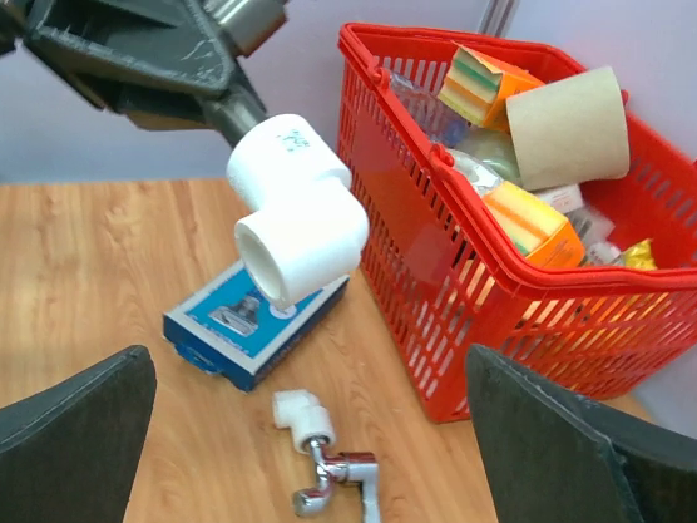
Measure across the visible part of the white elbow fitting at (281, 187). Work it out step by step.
Physical size ≈ 6.1 cm
Opposite edges: (252, 129), (329, 282)
Apparent size = √((329 − 252)² + (282 − 129)²) = 171 px
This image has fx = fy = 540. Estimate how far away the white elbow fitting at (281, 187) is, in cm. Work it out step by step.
Distance = focal length × physical size / apparent size = 540 × 6.1 / 171 = 19.3 cm
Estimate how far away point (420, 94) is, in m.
0.662
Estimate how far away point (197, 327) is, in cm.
53.5
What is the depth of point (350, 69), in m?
0.616
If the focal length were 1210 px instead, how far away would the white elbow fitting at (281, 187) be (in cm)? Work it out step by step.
Distance = focal length × physical size / apparent size = 1210 × 6.1 / 171 = 43.2 cm
